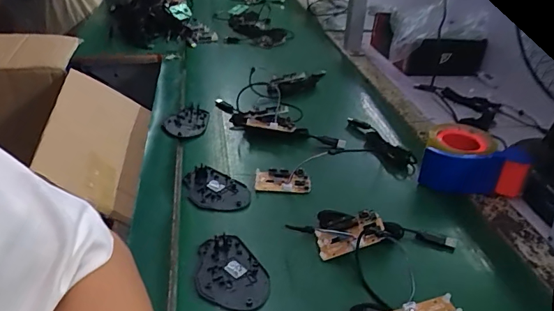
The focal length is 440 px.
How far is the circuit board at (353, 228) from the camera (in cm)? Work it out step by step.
Edges: (314, 228), (385, 228)
Real span ≈ 8.3 cm
Span in the image = 385 - 314 = 71 px
Distance from the camera = focal length · real span / span in the image = 440 · 8.3 / 71 = 51.4 cm
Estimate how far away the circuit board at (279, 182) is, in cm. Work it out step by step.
Edges: (254, 181), (310, 181)
Real span ≈ 8.1 cm
Span in the image = 310 - 254 = 56 px
Distance from the camera = focal length · real span / span in the image = 440 · 8.1 / 56 = 63.6 cm
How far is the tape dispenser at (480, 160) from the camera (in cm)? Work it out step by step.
Edges: (424, 151), (526, 177)
Real span ≈ 16.2 cm
Span in the image = √((526 - 424)² + (177 - 151)²) = 105 px
Distance from the camera = focal length · real span / span in the image = 440 · 16.2 / 105 = 67.9 cm
